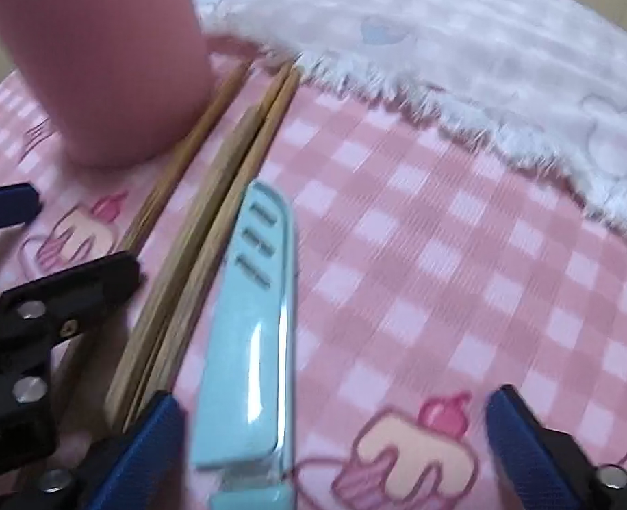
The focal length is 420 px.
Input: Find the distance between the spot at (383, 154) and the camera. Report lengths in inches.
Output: 6in
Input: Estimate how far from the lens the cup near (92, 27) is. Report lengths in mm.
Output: 112mm
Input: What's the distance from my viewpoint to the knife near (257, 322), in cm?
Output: 12cm
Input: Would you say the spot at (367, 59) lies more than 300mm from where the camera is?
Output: No
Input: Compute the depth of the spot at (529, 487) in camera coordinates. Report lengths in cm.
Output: 8cm
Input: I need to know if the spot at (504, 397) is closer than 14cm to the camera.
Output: Yes
